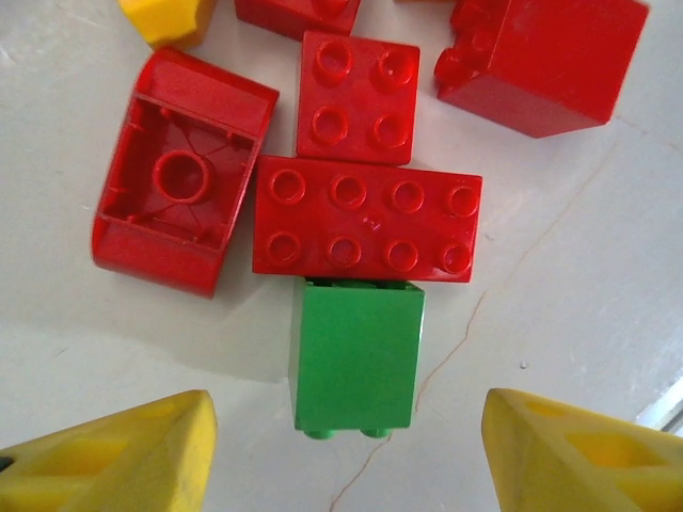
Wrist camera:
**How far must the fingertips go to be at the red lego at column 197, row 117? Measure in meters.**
approx. 0.077 m

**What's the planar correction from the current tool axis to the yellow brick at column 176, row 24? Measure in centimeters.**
4.3 cm to the left and 7.9 cm up

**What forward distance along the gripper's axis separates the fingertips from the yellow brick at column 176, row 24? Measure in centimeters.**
approx. 4.9 cm

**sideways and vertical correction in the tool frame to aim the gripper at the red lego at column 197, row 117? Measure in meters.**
0.036 m to the left and 0.058 m up

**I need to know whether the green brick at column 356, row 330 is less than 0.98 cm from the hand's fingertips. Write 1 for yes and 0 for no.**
0

